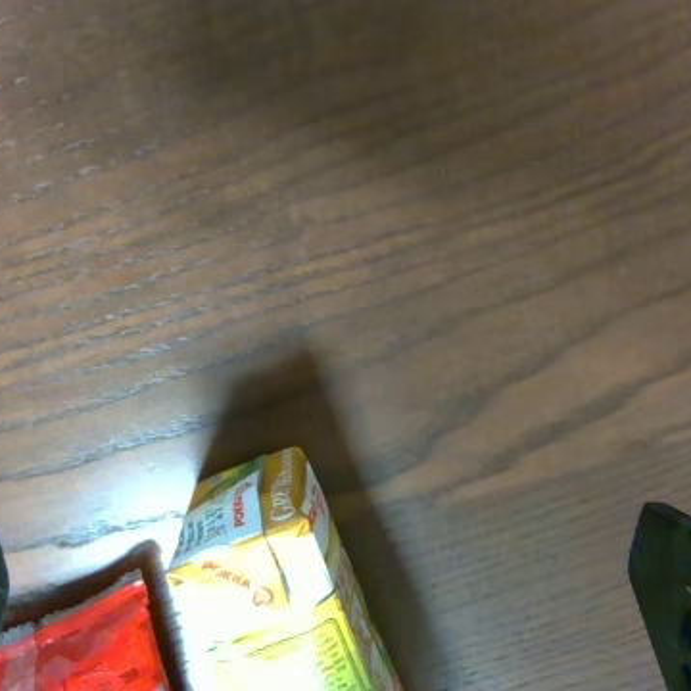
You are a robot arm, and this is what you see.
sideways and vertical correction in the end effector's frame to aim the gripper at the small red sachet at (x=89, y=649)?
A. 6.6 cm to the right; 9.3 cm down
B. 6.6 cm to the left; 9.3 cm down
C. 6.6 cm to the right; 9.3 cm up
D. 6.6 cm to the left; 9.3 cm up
B

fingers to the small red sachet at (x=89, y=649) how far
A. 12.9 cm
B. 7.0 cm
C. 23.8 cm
A

